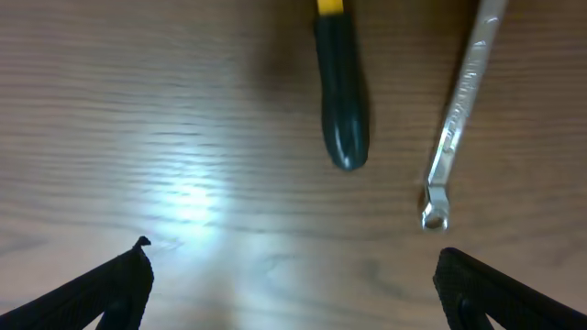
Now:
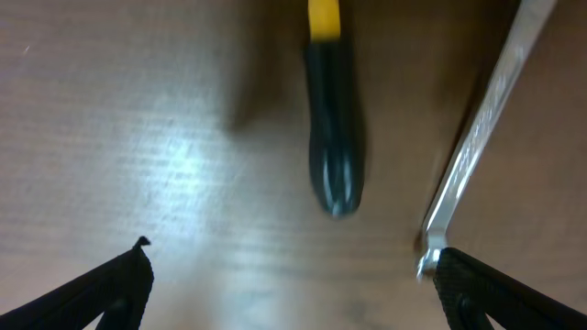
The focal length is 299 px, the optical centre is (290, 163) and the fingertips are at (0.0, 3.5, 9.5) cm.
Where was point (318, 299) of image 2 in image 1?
[334, 260]
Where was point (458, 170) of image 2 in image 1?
[450, 127]
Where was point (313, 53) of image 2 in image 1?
[322, 27]
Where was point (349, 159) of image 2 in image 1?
[357, 118]
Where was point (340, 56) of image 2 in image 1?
[344, 32]
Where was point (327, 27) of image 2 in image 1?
[333, 3]
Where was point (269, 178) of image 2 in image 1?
[286, 142]
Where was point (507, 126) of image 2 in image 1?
[490, 86]
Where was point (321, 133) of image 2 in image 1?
[331, 96]
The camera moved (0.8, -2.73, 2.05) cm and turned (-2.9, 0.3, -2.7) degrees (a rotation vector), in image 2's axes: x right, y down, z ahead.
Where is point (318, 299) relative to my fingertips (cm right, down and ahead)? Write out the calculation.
Match in image 1: (334, 260)
Lens distortion: small
Corrected for the turn = (334, 260) rotated by (2.9, -0.3, 2.7) degrees = (328, 245)
Disparity in y = 245 - 299 = -54 px
Pixels from centre = 245 - 163 = 82 px
Depth = (focal length · move down - pixels from centre · move ahead) / disparity = (299 · (-2.73) - 82 · 2.05) / (-54) = (-816.27 - 168.1) / (-54) = -984.37 / (-54) = 18.2 cm
Right of the camera = (x - centre x) · depth / focal length = (318 - 290) · 18.2 / 299 = 1.7 cm
Down from the camera = (y - centre y) · depth / focal length = (299 - 163) · 18.2 / 299 = 8.3 cm
Offset = (right, down, depth) - fingertips = (1.7, 8.3, 18.2) - (0.0, 3.5, 9.5) = (1.7, 4.8, 8.7) cm
Between the fingers? no
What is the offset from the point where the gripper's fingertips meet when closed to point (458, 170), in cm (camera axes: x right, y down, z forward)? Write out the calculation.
Match in image 1: (450, 127)
Lens distortion: small
Corrected for the turn = (450, 127) rotated by (2.9, -0.3, 2.7) degrees = (451, 119)
Disparity in y = 119 - 170 = -51 px
Pixels from centre = 119 - 163 = -44 px
Depth = (focal length · move down - pixels from centre · move ahead) / disparity = (299 · (-2.73) - (-44) · 2.05) / (-51) = (-816.27 - (-90.2)) / (-51) = -726.07 / (-51) = 14.2 cm
Right of the camera = (x - centre x) · depth / focal length = (458 - 290) · 14.2 / 299 = 8.0 cm
Down from the camera = (y - centre y) · depth / focal length = (170 - 163) · 14.2 / 299 = 0.3 cm
Offset = (right, down, depth) - fingertips = (8.0, 0.3, 14.2) - (0.0, 3.5, 9.5) = (8.0, -3.2, 4.7) cm
Between the fingers? no
